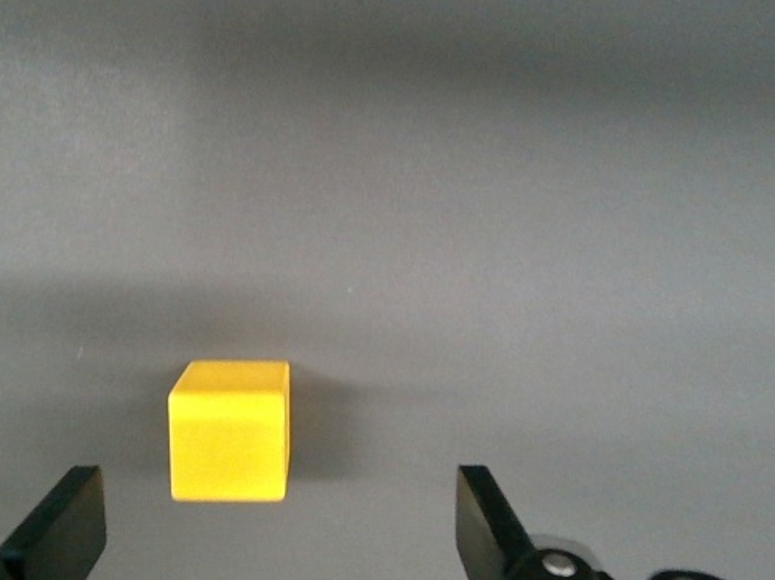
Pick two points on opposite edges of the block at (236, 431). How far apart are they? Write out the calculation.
Real size ≈ 5.1 cm
Edge pixels: (168, 431), (290, 431)
Apparent size = 290 - 168 = 122 px
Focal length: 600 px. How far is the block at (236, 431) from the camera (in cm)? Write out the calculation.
Distance = focal length · real size / apparent size = 600 · 5.1 / 122 = 25.1 cm
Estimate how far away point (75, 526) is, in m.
0.134
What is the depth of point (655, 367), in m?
0.305
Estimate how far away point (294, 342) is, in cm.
30.4
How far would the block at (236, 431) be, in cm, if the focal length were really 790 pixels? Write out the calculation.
Distance = focal length · real size / apparent size = 790 · 5.1 / 122 = 33.0 cm
